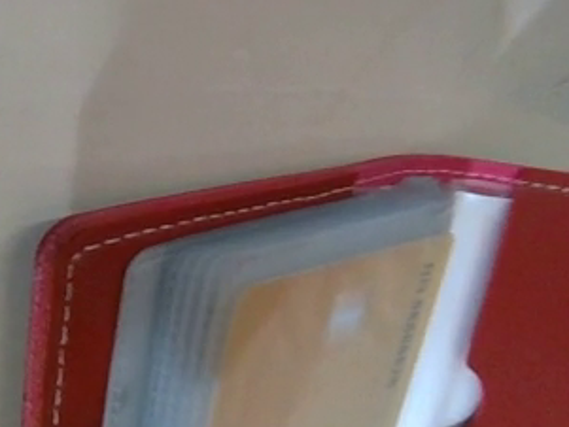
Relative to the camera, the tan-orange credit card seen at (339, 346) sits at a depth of 4.5 in.
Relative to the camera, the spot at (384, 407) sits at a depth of 5.2 in.
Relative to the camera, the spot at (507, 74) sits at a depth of 6.1 in.
